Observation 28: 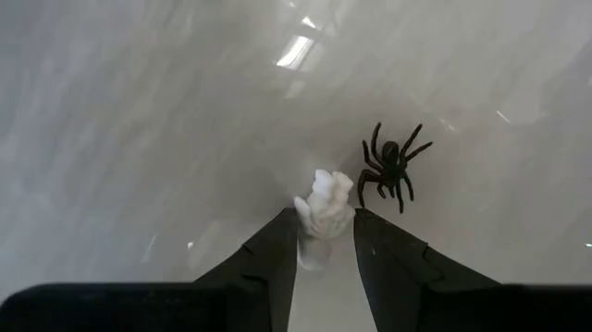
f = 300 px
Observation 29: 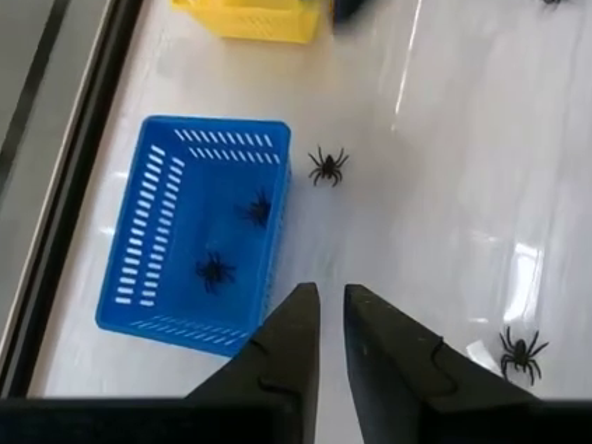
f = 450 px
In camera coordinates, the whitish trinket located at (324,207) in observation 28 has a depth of 10 cm.
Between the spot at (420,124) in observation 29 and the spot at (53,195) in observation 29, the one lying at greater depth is the spot at (53,195) in observation 29.
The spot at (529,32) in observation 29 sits 33 cm from the camera.
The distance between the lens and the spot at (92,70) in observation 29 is 40 cm.
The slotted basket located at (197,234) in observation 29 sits 36 cm from the camera.
